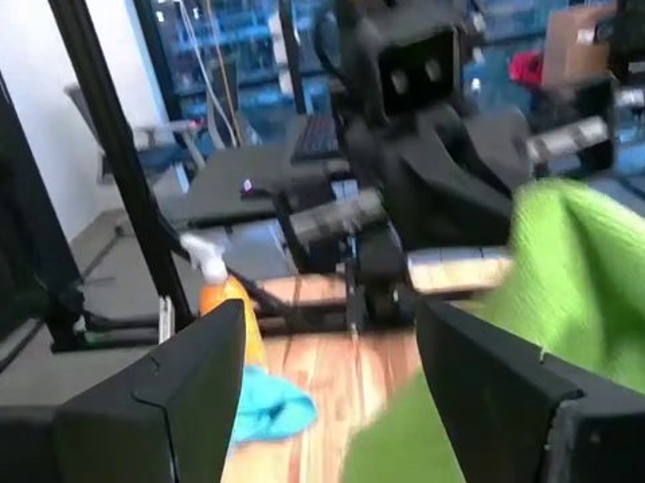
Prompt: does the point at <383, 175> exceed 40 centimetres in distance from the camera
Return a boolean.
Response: False

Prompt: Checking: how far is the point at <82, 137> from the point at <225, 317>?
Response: 376.9 centimetres

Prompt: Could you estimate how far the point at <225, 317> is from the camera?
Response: 9.0 centimetres

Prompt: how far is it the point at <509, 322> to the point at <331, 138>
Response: 112.8 centimetres

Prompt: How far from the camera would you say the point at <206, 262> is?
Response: 59.6 centimetres

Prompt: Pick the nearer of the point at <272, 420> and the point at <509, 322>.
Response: The point at <509, 322>

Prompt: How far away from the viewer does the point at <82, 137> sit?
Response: 326.7 centimetres

